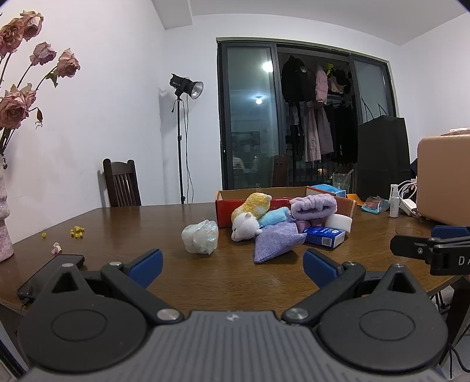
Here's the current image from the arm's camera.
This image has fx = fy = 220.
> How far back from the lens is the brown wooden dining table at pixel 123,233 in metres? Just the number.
0.53
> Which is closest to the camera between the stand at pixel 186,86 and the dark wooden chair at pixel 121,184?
dark wooden chair
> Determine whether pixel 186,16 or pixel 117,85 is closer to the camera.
pixel 117,85
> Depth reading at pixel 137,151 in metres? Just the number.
1.47
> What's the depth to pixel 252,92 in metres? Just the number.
2.23
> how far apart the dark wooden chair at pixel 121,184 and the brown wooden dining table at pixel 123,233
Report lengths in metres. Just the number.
0.70
